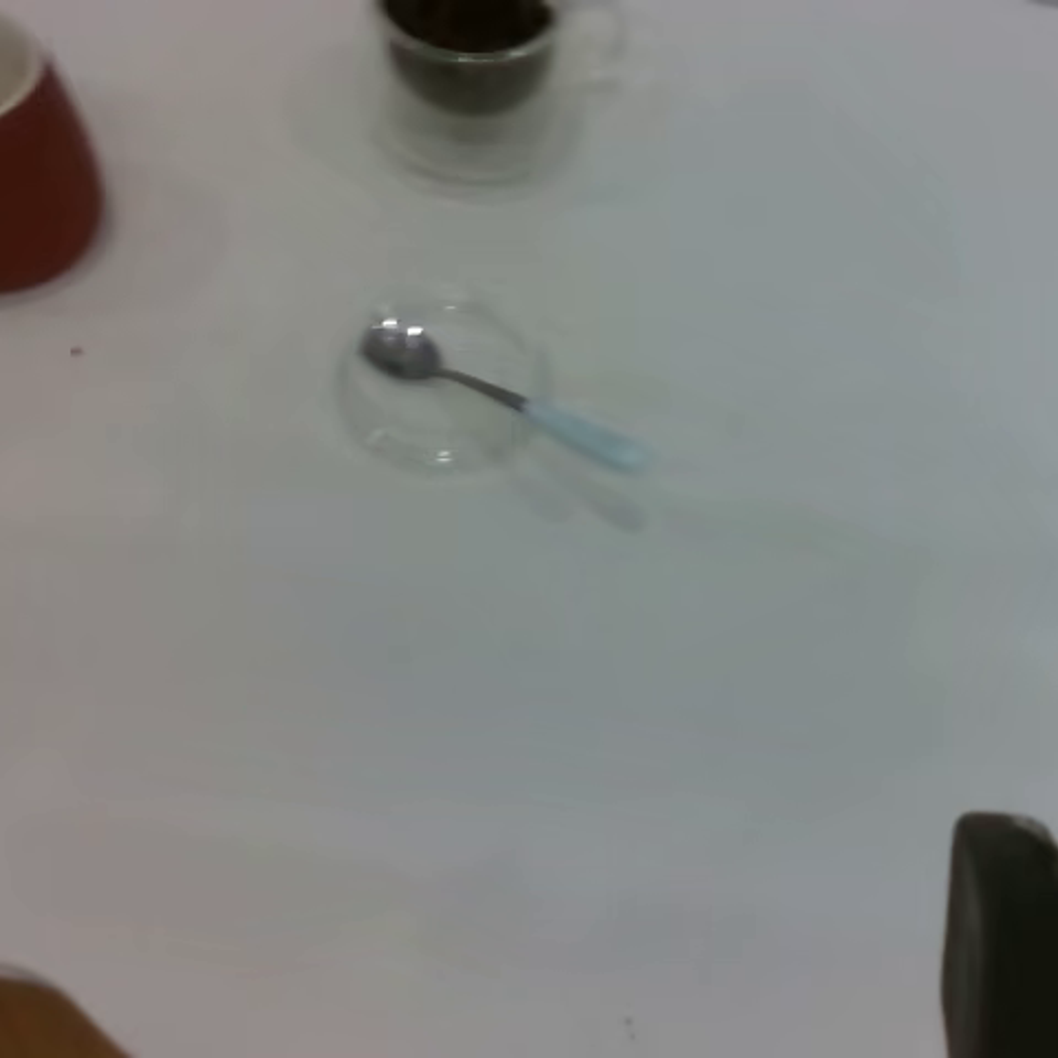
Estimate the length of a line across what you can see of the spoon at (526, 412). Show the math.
True size ≈ 13.1 cm
Edges: (366, 332), (640, 469)
Size in pixels = sqrt((640 - 366)^2 + (469 - 332)^2) = 306 px
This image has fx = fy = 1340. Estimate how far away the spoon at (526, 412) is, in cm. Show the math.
Depth = focal length * true size / size in pixels = 1340 * 13.1 / 306 = 57.4 cm
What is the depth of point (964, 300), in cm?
61.6
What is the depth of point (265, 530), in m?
0.522
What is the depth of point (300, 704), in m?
0.488
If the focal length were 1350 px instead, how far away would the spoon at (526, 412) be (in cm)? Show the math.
Depth = focal length * true size / size in pixels = 1350 * 13.1 / 306 = 57.8 cm
